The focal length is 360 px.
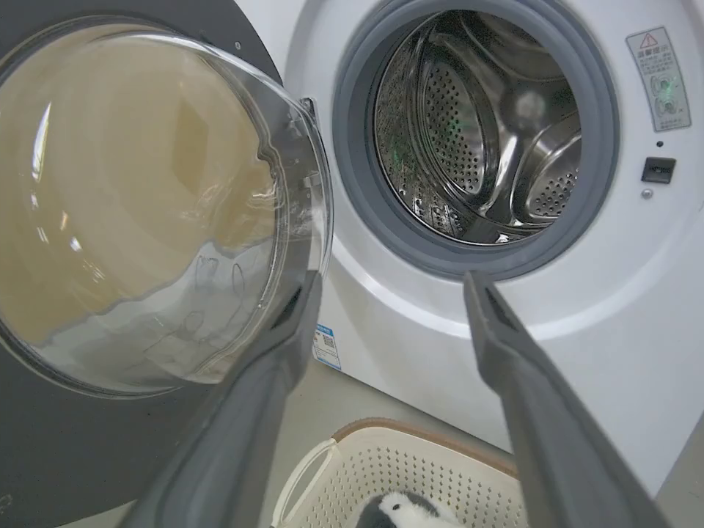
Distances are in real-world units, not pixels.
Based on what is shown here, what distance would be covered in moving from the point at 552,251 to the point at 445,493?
35.4 cm

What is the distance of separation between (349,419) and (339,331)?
165mm

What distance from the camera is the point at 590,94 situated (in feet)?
0.940

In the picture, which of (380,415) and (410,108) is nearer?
(380,415)

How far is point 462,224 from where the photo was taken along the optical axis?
772 millimetres

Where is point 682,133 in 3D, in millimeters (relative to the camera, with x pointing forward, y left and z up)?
(257, -265, 106)

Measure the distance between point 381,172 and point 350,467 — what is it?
1.405 ft

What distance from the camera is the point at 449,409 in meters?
0.577

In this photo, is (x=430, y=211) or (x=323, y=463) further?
(x=430, y=211)

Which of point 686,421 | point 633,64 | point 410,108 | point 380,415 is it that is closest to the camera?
point 633,64

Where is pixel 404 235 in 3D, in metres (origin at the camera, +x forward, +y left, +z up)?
(0.516, -0.077, 0.042)

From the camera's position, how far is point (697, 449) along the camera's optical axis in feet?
1.660

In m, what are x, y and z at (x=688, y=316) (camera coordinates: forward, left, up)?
(0.297, -0.310, -0.049)

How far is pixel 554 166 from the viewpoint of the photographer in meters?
0.659

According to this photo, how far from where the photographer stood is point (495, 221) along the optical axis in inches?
30.98

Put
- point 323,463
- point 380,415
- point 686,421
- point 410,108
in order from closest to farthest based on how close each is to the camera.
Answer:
point 686,421 → point 323,463 → point 380,415 → point 410,108

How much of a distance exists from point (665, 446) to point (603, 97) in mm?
389

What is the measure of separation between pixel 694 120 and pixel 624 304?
0.573 ft

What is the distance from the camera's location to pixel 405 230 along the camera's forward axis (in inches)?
20.65

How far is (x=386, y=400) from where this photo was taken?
688 millimetres

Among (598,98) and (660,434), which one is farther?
(660,434)

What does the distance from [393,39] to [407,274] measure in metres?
0.297

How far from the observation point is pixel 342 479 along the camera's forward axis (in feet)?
1.593
